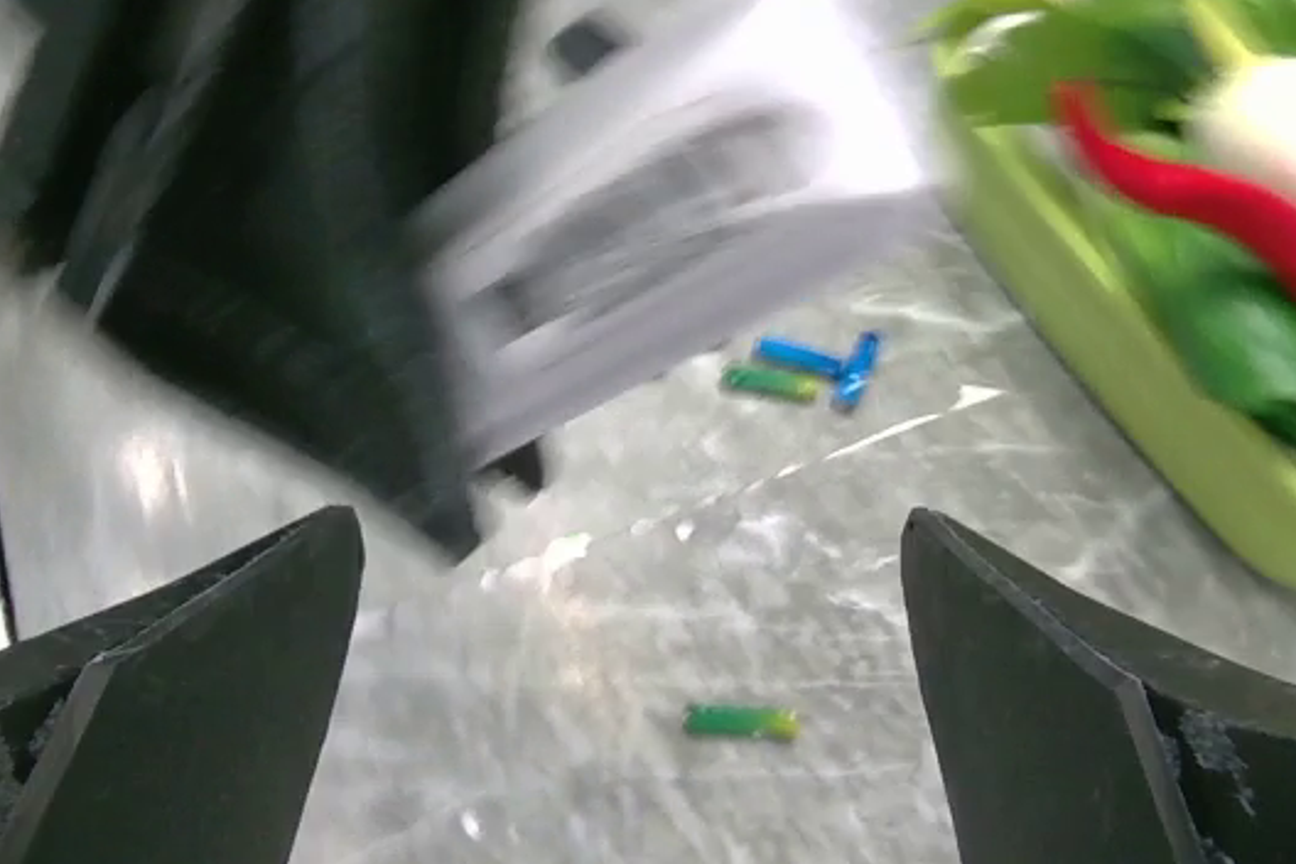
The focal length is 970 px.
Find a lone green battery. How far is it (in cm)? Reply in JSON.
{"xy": [740, 722], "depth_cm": 37.1}
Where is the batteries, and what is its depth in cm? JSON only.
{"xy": [801, 359], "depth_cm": 45.4}
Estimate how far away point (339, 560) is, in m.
0.14
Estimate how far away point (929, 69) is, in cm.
56.7
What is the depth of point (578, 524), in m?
0.41
